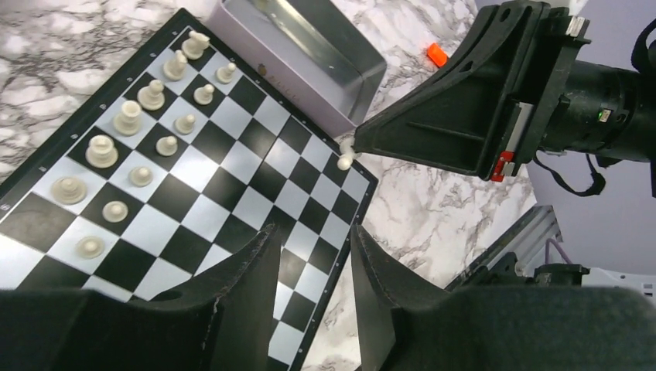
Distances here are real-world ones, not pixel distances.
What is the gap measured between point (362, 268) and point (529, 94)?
16.2cm

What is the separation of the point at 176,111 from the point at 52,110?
88mm

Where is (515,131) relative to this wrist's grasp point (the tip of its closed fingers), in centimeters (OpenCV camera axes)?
(11.4, -5.2, 4.4)

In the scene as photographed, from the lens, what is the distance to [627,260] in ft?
2.211

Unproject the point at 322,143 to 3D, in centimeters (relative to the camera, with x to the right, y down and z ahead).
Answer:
(-0.9, -5.3, 38.7)

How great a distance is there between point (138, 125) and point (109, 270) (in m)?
0.114

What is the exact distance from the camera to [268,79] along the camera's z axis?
359mm

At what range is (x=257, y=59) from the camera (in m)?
0.336

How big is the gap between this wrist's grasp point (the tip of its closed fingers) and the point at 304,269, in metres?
0.210

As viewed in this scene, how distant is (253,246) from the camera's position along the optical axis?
0.113m

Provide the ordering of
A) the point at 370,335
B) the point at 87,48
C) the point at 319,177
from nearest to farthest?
the point at 370,335 < the point at 87,48 < the point at 319,177

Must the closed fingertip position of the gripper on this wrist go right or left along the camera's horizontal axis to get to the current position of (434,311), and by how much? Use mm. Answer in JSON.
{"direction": "right", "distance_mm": 20}

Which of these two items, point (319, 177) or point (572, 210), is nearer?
point (319, 177)

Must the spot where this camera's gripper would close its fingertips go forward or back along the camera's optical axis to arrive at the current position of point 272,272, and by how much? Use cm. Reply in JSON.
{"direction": "back", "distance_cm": 2.4}

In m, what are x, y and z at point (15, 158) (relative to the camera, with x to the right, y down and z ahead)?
(-0.228, -0.022, 0.240)

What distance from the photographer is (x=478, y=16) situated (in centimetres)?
21.5

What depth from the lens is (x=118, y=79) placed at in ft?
0.890

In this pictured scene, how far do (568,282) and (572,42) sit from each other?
0.412m

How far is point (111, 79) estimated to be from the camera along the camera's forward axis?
0.269 m

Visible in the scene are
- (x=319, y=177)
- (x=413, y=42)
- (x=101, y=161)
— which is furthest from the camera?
(x=413, y=42)

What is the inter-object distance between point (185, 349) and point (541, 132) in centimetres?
20.8

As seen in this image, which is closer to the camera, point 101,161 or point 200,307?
point 200,307

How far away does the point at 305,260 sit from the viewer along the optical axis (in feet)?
1.150

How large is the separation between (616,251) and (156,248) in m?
0.843

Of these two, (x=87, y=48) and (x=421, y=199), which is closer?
(x=87, y=48)

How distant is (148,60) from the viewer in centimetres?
28.6

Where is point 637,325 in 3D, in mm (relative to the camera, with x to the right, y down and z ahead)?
(30, 13, 32)
